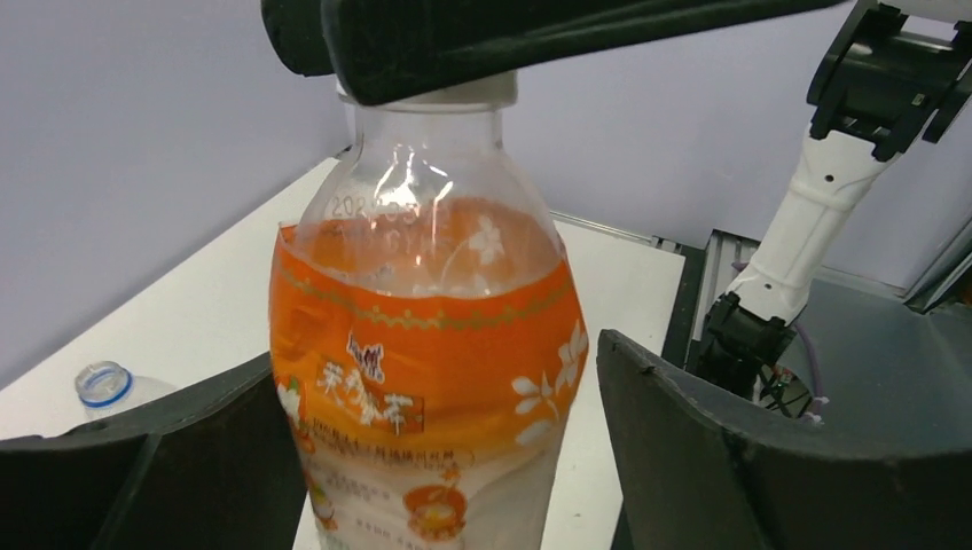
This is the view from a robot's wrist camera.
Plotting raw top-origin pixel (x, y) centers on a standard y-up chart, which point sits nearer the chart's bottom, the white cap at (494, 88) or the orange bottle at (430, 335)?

the white cap

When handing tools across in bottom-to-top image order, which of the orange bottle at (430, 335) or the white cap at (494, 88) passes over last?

the white cap

